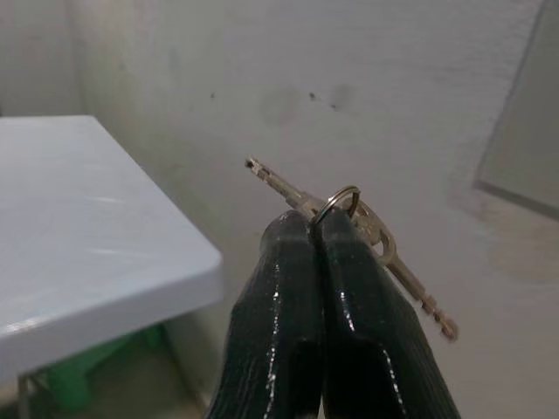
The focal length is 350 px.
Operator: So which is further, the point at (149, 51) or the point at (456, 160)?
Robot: The point at (149, 51).
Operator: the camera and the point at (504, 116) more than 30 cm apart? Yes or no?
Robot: No.
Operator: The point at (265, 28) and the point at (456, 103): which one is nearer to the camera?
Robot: The point at (456, 103).
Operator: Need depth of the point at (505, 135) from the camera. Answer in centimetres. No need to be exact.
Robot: Roughly 22 cm.
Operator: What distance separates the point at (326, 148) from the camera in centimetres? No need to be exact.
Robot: Roughly 36 cm.
